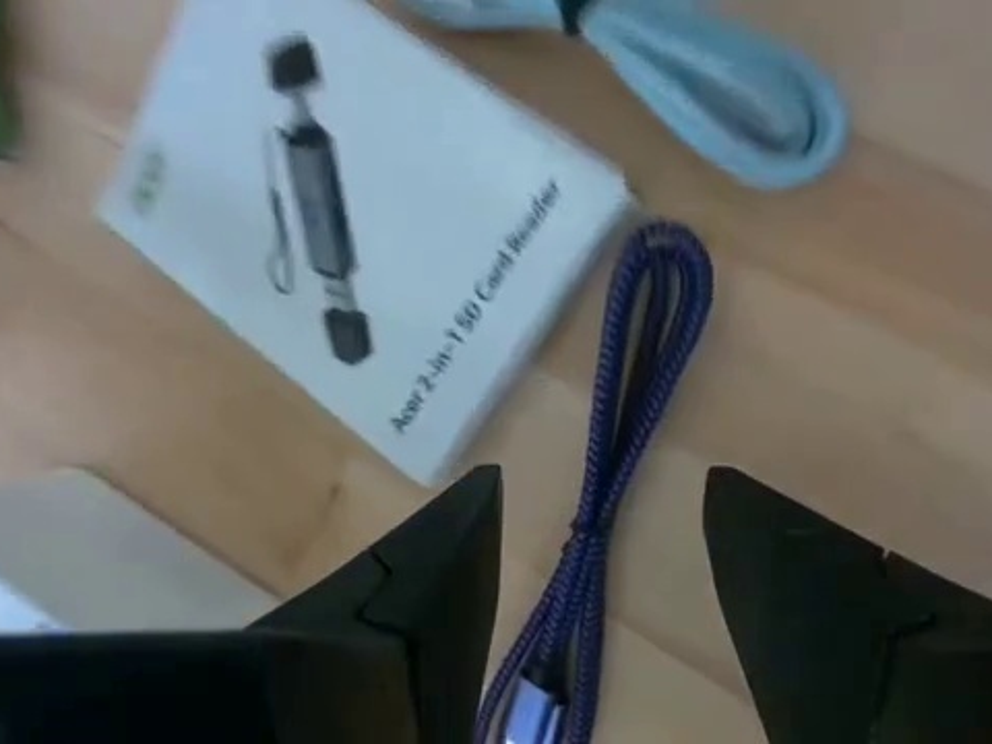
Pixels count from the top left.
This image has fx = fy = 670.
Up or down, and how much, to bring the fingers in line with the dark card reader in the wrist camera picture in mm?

Up 70 mm.

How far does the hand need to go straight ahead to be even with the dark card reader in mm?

About 73 mm.

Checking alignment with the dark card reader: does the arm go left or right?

Left.

